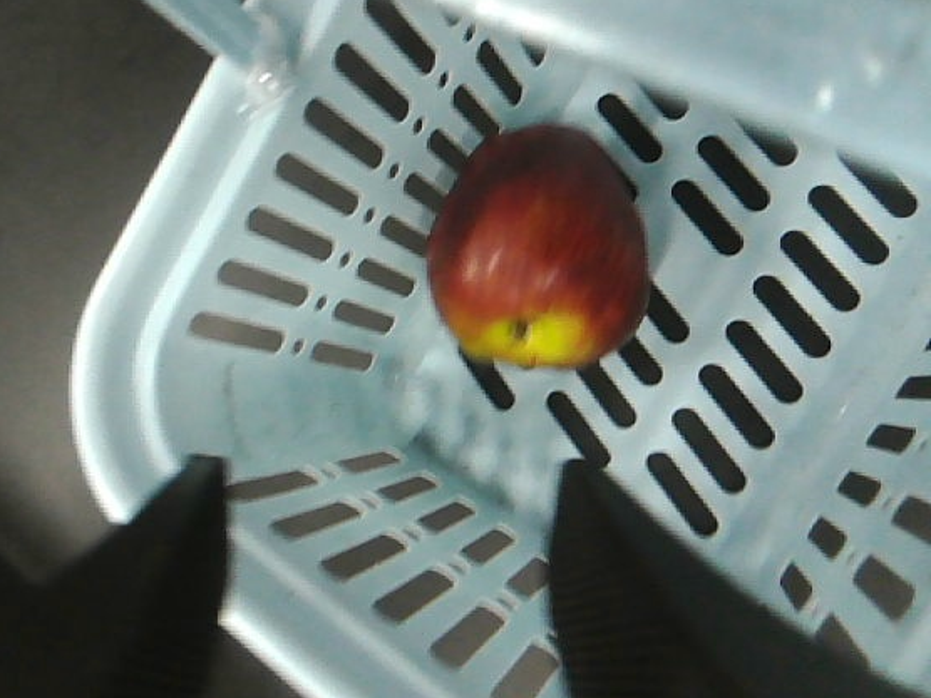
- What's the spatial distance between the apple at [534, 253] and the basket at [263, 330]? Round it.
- 9 centimeters
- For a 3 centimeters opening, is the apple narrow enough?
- no
